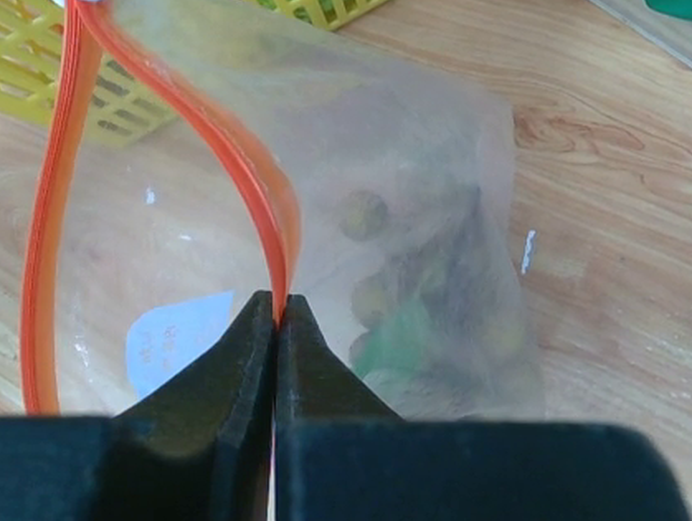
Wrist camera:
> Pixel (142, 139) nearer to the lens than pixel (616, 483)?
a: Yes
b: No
b: No
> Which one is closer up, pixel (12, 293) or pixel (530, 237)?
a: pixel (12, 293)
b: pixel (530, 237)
b: pixel (530, 237)
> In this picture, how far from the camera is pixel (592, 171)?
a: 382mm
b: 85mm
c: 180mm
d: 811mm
a: 382mm
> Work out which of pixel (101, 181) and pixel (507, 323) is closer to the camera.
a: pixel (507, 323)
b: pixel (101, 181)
a: pixel (507, 323)
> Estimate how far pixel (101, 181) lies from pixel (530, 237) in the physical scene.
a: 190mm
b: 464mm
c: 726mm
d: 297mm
d: 297mm
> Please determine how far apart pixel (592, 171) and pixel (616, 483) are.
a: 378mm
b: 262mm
a: 378mm
